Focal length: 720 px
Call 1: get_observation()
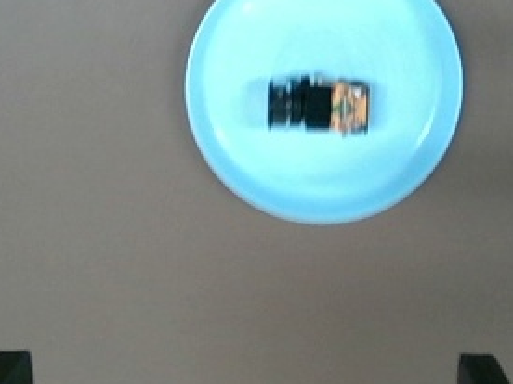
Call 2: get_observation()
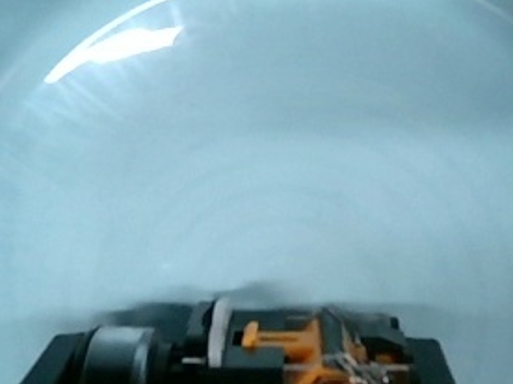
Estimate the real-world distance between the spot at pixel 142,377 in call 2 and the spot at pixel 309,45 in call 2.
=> 7.1 centimeters.
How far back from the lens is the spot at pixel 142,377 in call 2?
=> 13.7 centimeters.
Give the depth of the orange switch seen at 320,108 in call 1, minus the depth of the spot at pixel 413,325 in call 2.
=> 31.9 centimeters.
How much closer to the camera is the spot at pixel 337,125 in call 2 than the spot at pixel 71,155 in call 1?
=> 37.3 centimeters.
